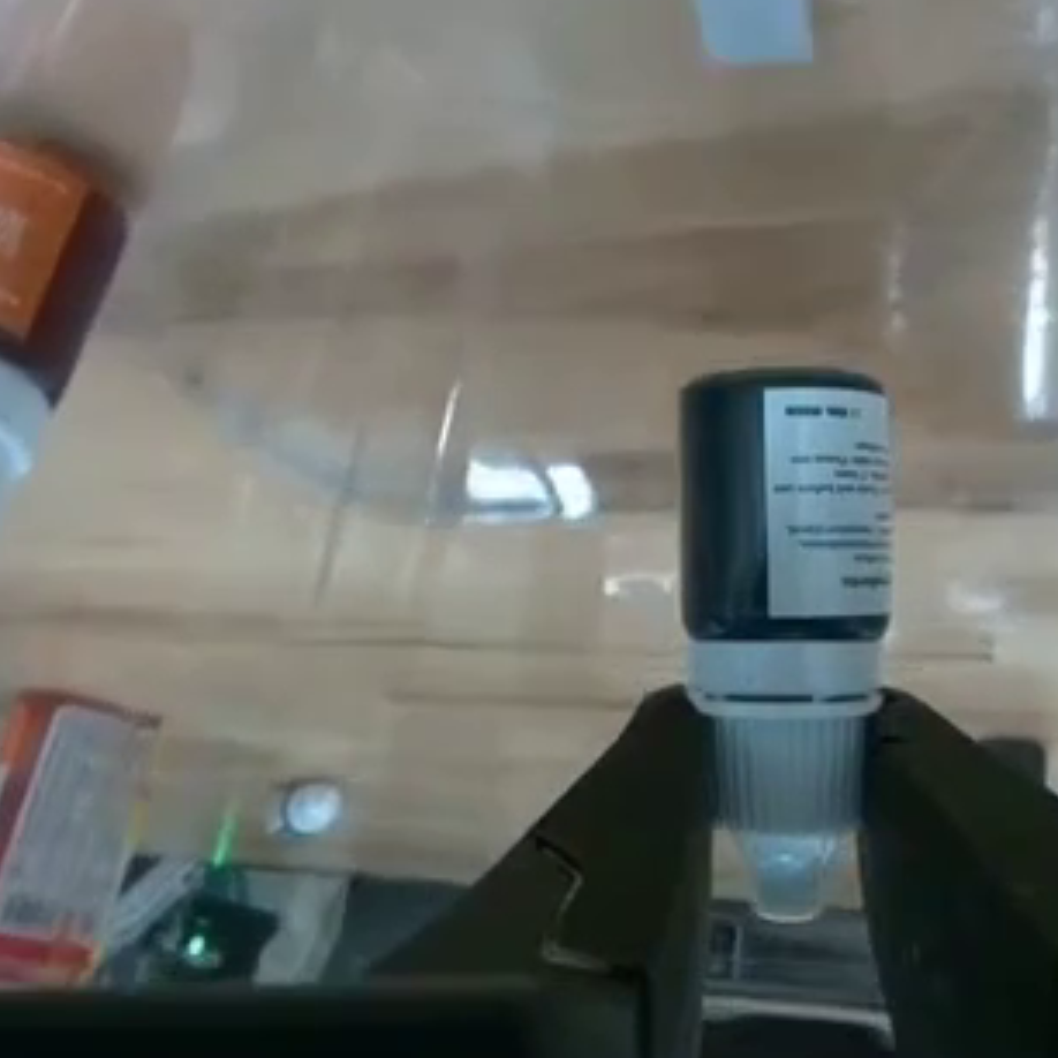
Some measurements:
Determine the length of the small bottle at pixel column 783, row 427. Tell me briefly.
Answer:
47 millimetres, roughly.
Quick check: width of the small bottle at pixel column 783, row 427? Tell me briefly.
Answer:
About 16 millimetres across.
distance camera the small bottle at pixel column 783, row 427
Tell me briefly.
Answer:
Close to 95 millimetres.
